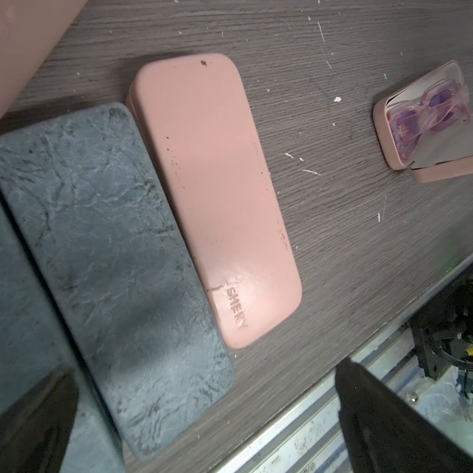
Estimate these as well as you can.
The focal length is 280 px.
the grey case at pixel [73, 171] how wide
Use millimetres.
63
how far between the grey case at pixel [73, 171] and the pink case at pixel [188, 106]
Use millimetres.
69
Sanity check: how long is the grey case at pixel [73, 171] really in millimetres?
154
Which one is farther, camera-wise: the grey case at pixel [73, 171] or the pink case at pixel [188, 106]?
pink case
